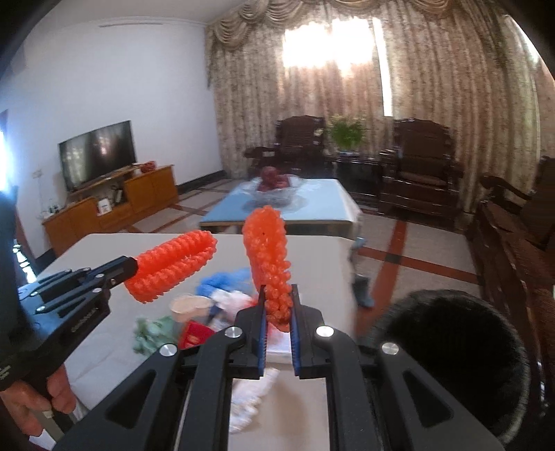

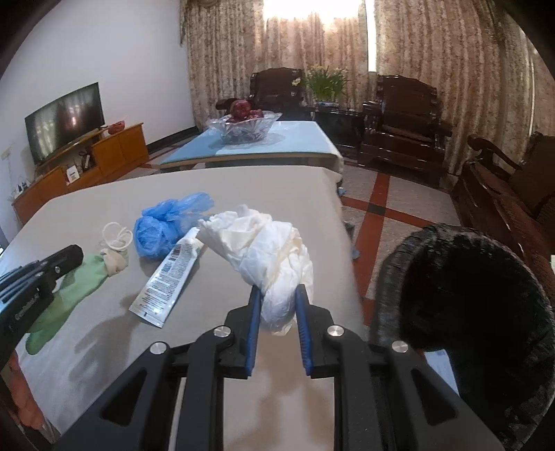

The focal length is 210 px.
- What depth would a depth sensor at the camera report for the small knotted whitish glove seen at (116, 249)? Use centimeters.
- about 16.0 cm
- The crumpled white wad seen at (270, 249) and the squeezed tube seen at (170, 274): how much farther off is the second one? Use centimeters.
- about 10.2 cm
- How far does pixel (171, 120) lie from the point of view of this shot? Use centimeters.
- about 299.2 cm
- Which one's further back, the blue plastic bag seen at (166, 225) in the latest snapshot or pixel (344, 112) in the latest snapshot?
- pixel (344, 112) in the latest snapshot
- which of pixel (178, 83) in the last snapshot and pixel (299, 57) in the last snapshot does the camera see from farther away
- pixel (178, 83) in the last snapshot
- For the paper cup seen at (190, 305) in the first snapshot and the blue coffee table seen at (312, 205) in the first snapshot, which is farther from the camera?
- the blue coffee table
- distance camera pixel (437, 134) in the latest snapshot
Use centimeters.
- about 132.3 cm
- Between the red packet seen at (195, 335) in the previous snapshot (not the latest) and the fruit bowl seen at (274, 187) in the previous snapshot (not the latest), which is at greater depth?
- the fruit bowl
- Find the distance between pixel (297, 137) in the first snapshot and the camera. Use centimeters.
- about 269.9 cm
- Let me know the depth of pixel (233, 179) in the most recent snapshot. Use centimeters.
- about 43.6 cm
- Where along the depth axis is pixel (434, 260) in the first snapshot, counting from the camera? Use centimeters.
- about 118.8 cm
